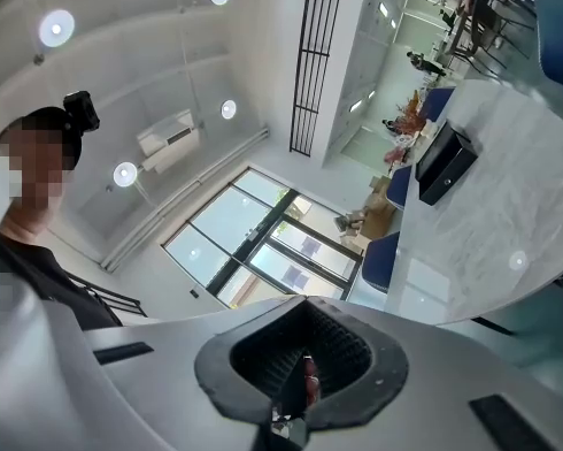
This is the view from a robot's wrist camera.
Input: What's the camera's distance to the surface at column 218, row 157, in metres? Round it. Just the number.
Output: 4.70
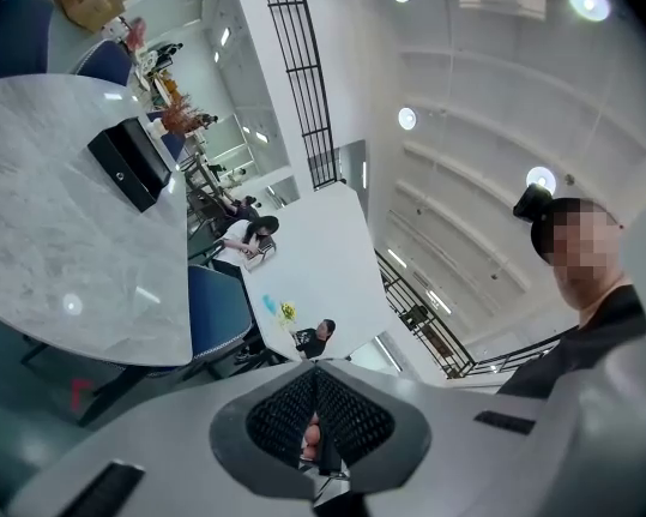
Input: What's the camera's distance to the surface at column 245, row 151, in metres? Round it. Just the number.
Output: 4.83
